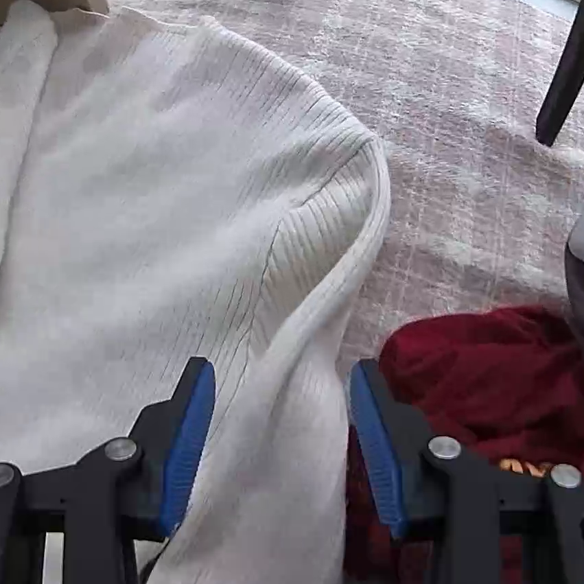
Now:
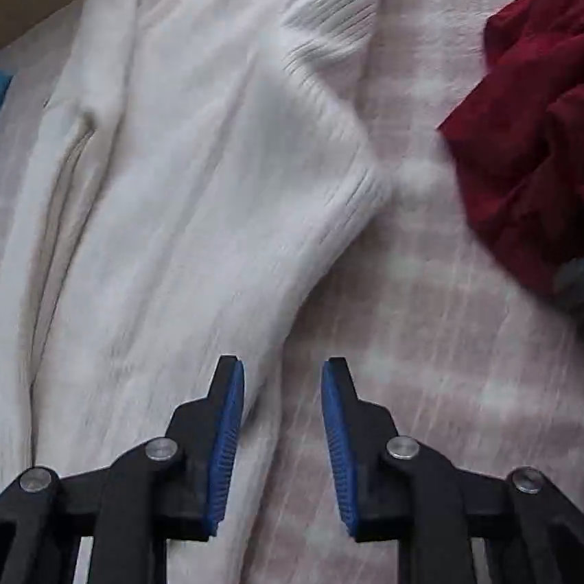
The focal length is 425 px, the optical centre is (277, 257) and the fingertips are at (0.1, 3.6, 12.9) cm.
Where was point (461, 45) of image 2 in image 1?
[368, 342]
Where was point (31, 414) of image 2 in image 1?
out of view
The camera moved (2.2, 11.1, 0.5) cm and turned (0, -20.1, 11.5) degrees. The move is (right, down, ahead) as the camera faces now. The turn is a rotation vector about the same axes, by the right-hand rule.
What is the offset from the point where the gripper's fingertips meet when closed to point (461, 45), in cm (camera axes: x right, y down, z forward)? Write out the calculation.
Same point in image 1: (368, 342)
Lens distortion: too large to triangulate
Depth by eye ≈ 14.2 cm
Right of the camera ≈ 7.3 cm
Down from the camera ≈ -8.4 cm
From the fingertips = (right, down, depth) - fingertips = (7.3, -8.4, 14.2) - (0.1, 3.6, 12.9) = (7.2, -12.0, 1.3) cm
Between the fingers? no
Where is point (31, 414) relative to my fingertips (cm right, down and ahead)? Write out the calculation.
Same point in image 1: out of view, so can't triangulate
Depth by eye ≈ 23.1 cm
Right of the camera ≈ -16.2 cm
Down from the camera ≈ 10.3 cm
From the fingertips = (right, down, depth) - fingertips = (-16.2, 10.3, 23.1) - (0.1, 3.6, 12.9) = (-16.3, 6.7, 10.2) cm
Between the fingers? no
